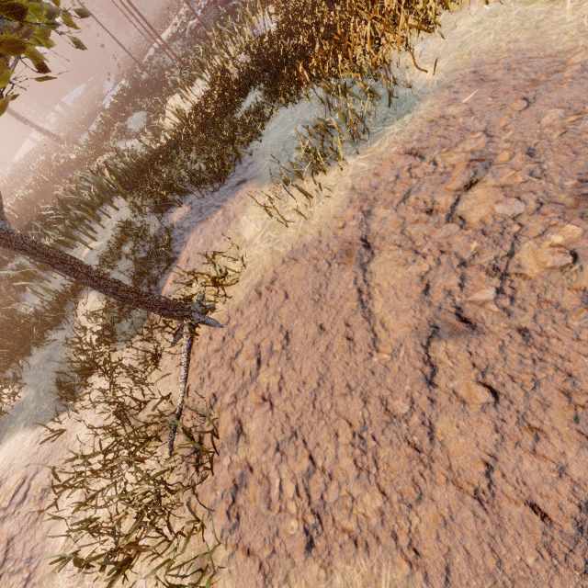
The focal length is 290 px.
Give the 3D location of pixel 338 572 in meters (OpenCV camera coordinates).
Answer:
(0.32, 2.00, 2.11)

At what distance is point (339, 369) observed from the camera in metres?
2.80

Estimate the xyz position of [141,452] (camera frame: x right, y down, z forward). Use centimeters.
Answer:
(-187, 194, 360)

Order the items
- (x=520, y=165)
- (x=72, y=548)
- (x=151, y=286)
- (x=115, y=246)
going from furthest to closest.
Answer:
(x=115, y=246) > (x=151, y=286) > (x=72, y=548) > (x=520, y=165)

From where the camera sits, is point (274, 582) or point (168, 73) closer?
point (274, 582)

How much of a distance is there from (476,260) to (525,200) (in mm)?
639

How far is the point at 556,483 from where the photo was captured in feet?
5.59

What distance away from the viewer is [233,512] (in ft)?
9.02

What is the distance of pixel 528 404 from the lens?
192 centimetres

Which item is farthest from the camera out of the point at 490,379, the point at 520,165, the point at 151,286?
the point at 151,286

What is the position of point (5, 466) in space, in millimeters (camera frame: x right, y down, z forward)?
(-4688, 2804, 4785)

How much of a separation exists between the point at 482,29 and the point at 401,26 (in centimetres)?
109

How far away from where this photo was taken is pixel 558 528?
1629mm

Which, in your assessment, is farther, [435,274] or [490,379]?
[435,274]

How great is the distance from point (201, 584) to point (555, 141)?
494 centimetres

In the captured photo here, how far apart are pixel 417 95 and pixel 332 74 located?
89.5 inches

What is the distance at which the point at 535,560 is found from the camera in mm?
1627

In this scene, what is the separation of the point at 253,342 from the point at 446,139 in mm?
3181

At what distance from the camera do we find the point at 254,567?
2.43m

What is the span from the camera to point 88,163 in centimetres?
1894

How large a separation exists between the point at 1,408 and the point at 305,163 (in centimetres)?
752

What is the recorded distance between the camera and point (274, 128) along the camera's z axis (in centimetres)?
589

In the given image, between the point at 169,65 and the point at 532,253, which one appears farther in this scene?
the point at 169,65
